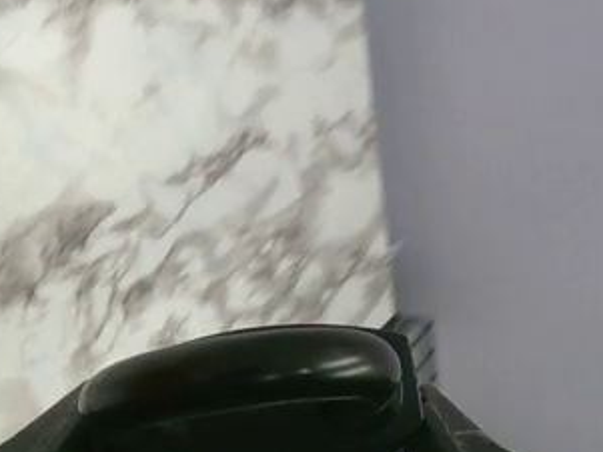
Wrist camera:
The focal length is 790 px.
The spot at 467,9 is how far from the camera? Tell me briefly.
The spot at 467,9 sits about 0.620 m away.
Judge whether the spot at 143,377 lies more than 0.087 m away from the camera. Return a boolean.
True
Out of the spot at 45,37 and the spot at 495,63, which one is the farther away? Tell me briefly.
the spot at 495,63
what is distance of the spot at 345,387 to the camera
Tell me briefly.
Estimated at 0.118 m.
distance from camera to the spot at 293,391? Tell me briefly.
Its depth is about 0.117 m.
So how far is the spot at 45,37 from the spot at 143,377? Tell me briefly.
Around 0.280 m.
What's the length of the vector from the spot at 293,391 to the spot at 309,151? Tell me briefly.
Approximately 0.454 m.
What's the range from the camera to the spot at 309,151? Tell me briefly.
Depth: 0.564 m.
